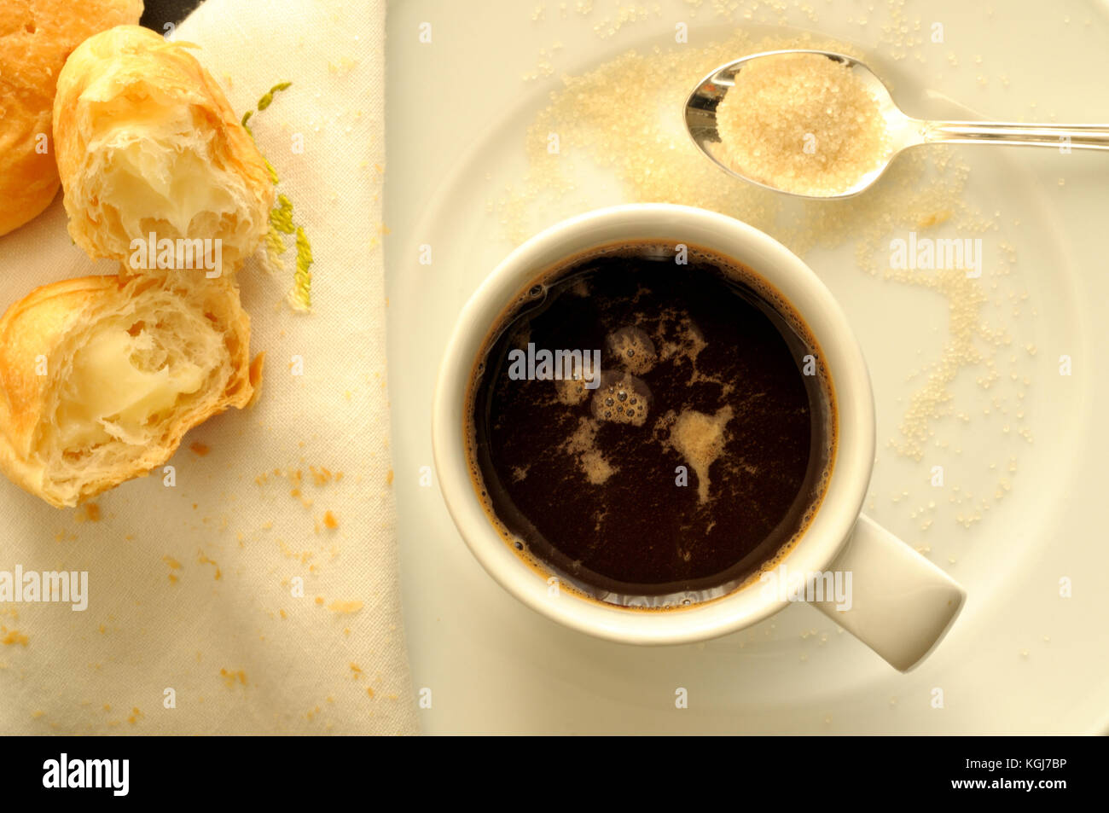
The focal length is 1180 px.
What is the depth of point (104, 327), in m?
0.216
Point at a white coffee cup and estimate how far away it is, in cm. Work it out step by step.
Location: (835, 528)
Opposite edges: (480, 288), (942, 635)
Size in pixels = sqrt((942 - 480)**2 + (635 - 288)**2) = 578 px
True size ~ 9.6 cm
Distance from the camera = focal length * true size / size in pixels = 1180 * 9.6 / 578 = 19.6 cm
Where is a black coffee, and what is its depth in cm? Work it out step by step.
Location: (650, 425)
Opposite edges: (473, 378), (827, 472)
Size in pixels = sqrt((827 - 473)**2 + (472 - 378)**2) = 366 px
True size ~ 6.7 cm
Distance from the camera = focal length * true size / size in pixels = 1180 * 6.7 / 366 = 21.6 cm
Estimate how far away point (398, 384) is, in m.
0.234
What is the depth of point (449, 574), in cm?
23.3
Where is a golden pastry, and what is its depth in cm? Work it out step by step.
Location: (154, 152)
Opposite edges: (78, 48), (236, 265)
Size in pixels = sqrt((236 - 78)**2 + (265 - 48)**2) = 268 px
True size ~ 4.7 cm
Distance from the camera = focal length * true size / size in pixels = 1180 * 4.7 / 268 = 20.7 cm
